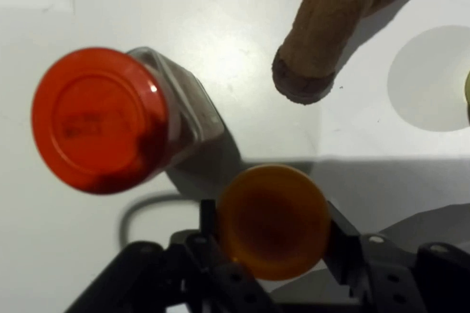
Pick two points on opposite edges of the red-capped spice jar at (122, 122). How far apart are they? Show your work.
Actual span ~ 4.1 cm
Opposite edges: (81, 49), (153, 176)
Span in pixels = sqrt((153 - 81)**2 + (176 - 49)**2) = 146 px
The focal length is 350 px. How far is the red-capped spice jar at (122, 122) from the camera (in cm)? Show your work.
Depth = focal length * actual span / span in pixels = 350 * 4.1 / 146 = 9.8 cm
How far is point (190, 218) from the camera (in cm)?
21.6
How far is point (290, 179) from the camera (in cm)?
14.9
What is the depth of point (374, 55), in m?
0.183
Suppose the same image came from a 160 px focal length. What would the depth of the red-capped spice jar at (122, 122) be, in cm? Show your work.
Depth = focal length * actual span / span in pixels = 160 * 4.1 / 146 = 4.5 cm
